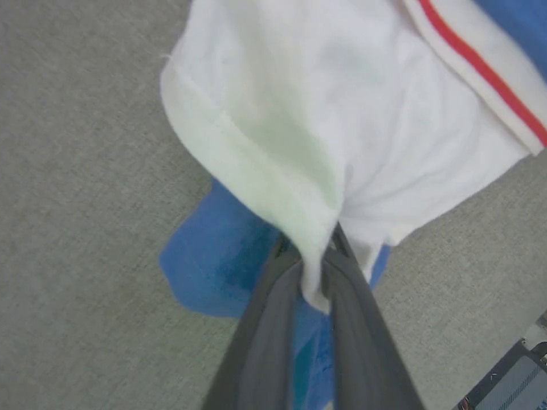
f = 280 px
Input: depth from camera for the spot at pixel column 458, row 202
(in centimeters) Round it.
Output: 11 cm.
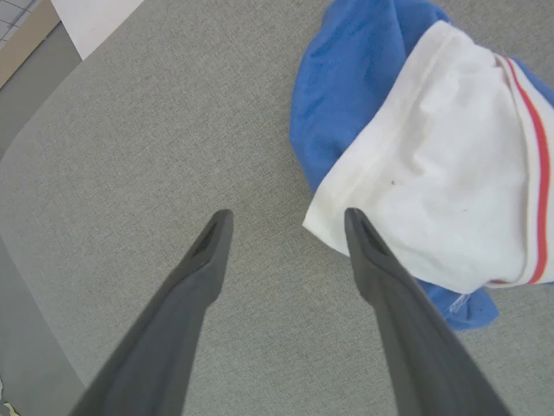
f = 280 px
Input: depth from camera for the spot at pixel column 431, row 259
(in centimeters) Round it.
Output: 15 cm.
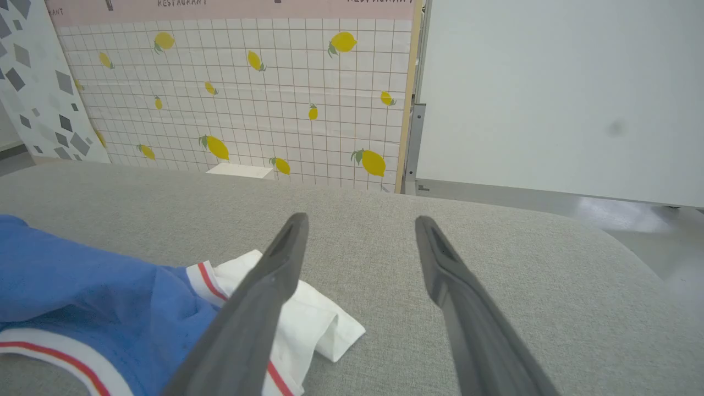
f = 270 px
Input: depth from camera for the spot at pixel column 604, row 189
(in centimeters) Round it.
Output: 97 cm.
